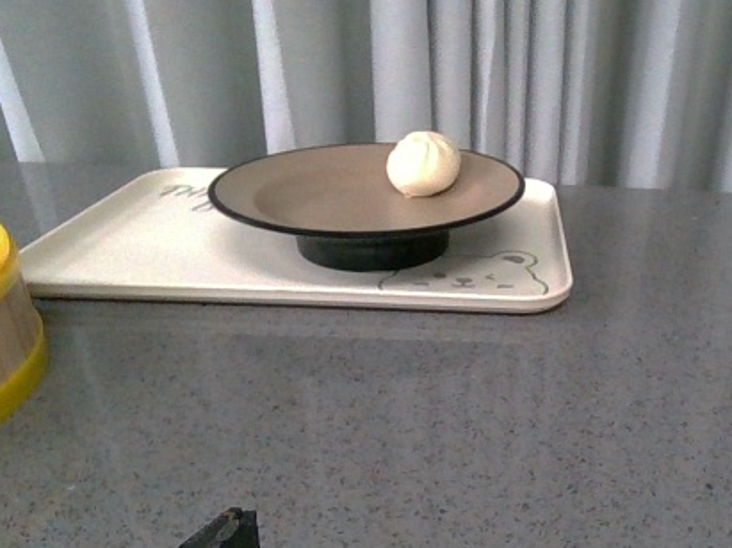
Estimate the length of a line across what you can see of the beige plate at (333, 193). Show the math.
Actual size: about 22.4 cm
Opposite edges: (211, 191), (522, 191)
Size in pixels = 522 - 211 = 311 px
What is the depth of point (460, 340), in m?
0.421
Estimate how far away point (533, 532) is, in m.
0.281
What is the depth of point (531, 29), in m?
0.634
